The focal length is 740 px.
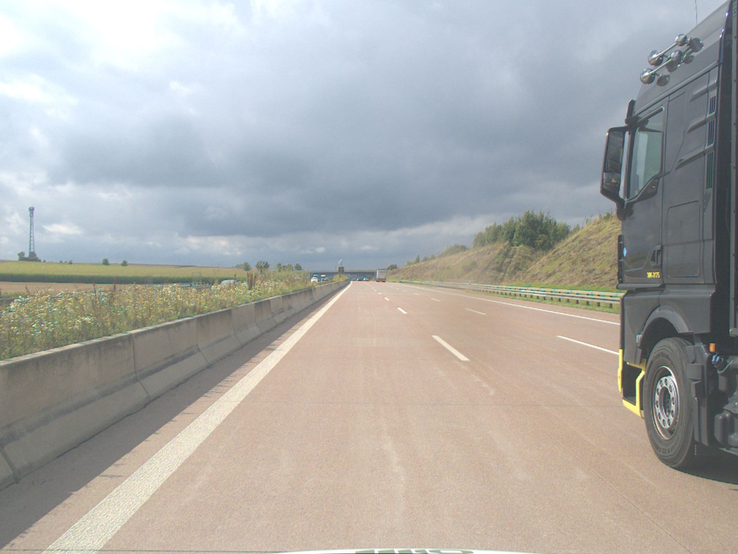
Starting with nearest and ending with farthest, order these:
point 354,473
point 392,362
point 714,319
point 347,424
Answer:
point 714,319, point 354,473, point 347,424, point 392,362

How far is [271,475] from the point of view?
5772 millimetres

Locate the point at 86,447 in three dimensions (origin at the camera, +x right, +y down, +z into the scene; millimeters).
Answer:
(-2513, 1445, 6665)

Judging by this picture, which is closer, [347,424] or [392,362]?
[347,424]

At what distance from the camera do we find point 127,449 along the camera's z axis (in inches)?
262

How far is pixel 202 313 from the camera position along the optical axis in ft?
45.3

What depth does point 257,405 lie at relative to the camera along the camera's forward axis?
29.1 feet

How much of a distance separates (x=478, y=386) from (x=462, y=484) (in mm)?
5076

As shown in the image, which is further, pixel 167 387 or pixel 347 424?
pixel 167 387

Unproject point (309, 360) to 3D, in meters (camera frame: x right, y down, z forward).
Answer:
(-1.10, 1.46, 13.73)

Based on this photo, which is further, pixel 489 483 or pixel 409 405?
pixel 409 405

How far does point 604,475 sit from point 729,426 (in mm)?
1033

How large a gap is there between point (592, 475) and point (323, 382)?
5.55 meters

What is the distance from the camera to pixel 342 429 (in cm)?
757

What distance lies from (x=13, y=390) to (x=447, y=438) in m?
3.83

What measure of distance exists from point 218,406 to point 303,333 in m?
11.1

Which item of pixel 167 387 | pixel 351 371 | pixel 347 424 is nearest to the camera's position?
pixel 347 424

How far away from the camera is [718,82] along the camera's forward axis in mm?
5680

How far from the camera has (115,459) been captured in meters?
6.22

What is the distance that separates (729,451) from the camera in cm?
530

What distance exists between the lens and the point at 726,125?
5653 millimetres

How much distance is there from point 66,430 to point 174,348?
4284 millimetres

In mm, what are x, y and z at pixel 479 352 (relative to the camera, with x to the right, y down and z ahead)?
(2289, 1494, 15392)
